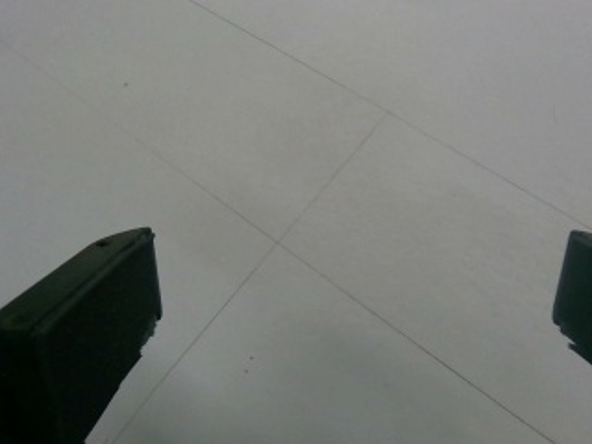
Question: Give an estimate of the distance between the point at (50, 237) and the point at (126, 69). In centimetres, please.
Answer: about 10.4 cm

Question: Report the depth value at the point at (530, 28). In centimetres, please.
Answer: about 23.2 cm

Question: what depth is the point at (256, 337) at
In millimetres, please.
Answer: about 172 mm

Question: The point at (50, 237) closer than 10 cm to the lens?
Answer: no

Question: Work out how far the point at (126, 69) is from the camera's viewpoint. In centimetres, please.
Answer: about 23.4 cm

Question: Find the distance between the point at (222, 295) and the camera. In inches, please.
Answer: about 7.1 in

